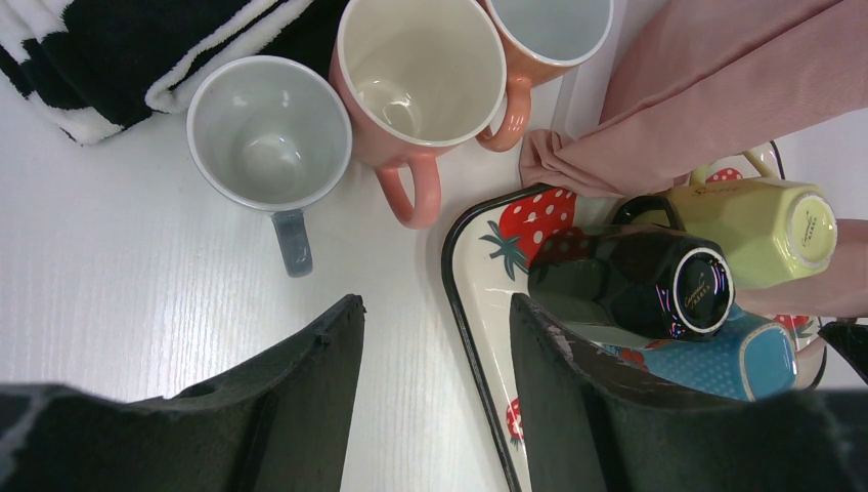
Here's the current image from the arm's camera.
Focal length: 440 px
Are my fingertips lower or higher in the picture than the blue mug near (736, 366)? higher
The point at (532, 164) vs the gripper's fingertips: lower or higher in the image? higher
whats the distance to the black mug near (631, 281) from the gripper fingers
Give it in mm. 144
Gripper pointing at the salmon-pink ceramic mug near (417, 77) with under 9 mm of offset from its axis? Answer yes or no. no
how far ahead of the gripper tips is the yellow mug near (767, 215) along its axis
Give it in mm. 105
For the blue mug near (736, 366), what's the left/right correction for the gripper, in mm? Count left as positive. -178
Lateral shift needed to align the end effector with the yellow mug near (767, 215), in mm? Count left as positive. -204
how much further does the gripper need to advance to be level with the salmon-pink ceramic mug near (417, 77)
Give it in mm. 176
